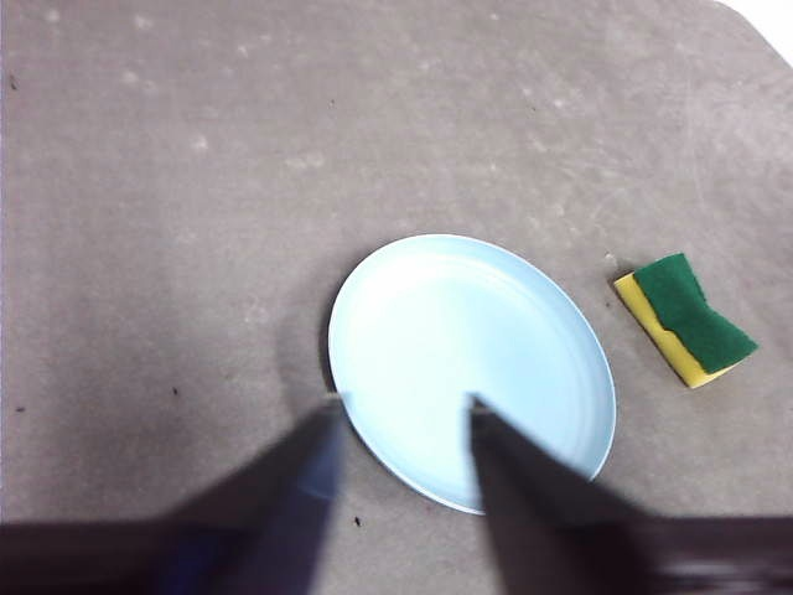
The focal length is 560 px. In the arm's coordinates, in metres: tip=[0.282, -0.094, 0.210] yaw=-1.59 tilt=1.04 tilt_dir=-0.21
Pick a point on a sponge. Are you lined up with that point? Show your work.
Sponge: at (687, 319)
Where the gripper would land, going straight down: (287, 582)
Gap right in the image ~ 0.280 m
Gap up in the image ~ 0.195 m
Image right, in the arm's axes = (cos(yaw), sin(yaw)) = (cos(-1.59), sin(-1.59)) = (-0.019, -1.000)
Image up, in the arm's axes = (-sin(yaw), cos(yaw)) = (1.000, -0.019)
Move = gap right * image right + gap up * image up = 0.280 * (-0.019, -1.000) + 0.195 * (1.000, -0.019) = (0.190, -0.284) m
New position = tip + move = (0.282, -0.094) + (0.190, -0.284) = (0.472, -0.378) m
Length of the move = sqrt(0.190**2 + (-0.284)**2) = 0.342 m
Lined up (within 0.02 m)? 0.342 >= 0.02, so no
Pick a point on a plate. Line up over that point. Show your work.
Plate: at (471, 366)
Where the gripper would land, going straight down: (287, 582)
Gap right in the image ~ 0.107 m
Gap up in the image ~ 0.138 m
Image right, in the arm's axes = (cos(yaw), sin(yaw)) = (cos(-1.59), sin(-1.59)) = (-0.019, -1.000)
Image up, in the arm's axes = (-sin(yaw), cos(yaw)) = (1.000, -0.019)
Move = gap right * image right + gap up * image up = 0.107 * (-0.019, -1.000) + 0.138 * (1.000, -0.019) = (0.136, -0.110) m
New position = tip + move = (0.282, -0.094) + (0.136, -0.110) = (0.418, -0.204) m
Length of the move = sqrt(0.136**2 + (-0.110)**2) = 0.175 m
Already lined up (within 0.02 m)? 0.175 >= 0.02, so no
